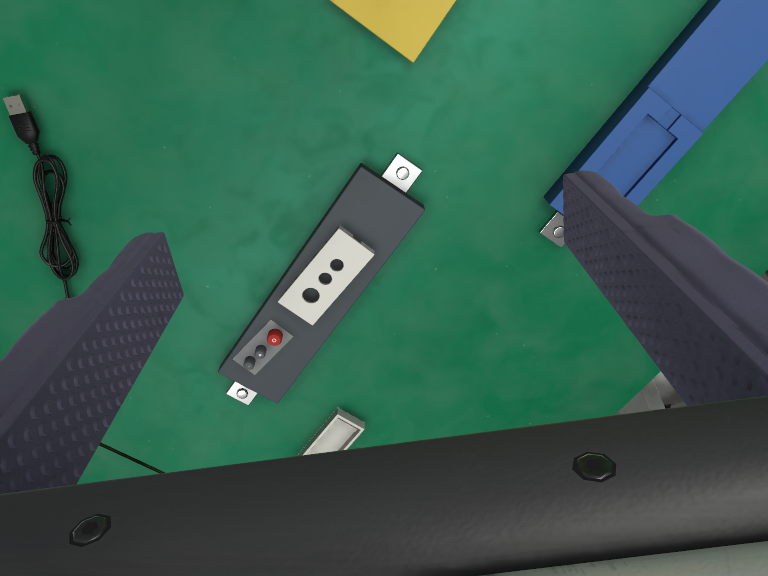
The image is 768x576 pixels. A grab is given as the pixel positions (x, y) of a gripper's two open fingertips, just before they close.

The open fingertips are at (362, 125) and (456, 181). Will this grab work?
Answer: No

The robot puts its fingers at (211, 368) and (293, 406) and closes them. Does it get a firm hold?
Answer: No

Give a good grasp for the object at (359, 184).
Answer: [[279, 255], [364, 306]]

